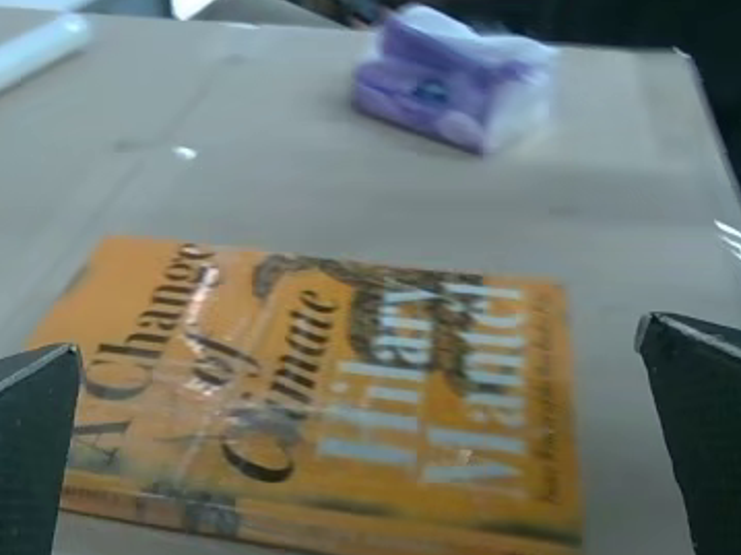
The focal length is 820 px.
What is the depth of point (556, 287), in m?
0.375
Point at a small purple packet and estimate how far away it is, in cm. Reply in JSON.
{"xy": [455, 77], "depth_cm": 52.8}
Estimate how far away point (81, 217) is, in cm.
47.4
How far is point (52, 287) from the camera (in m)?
0.422
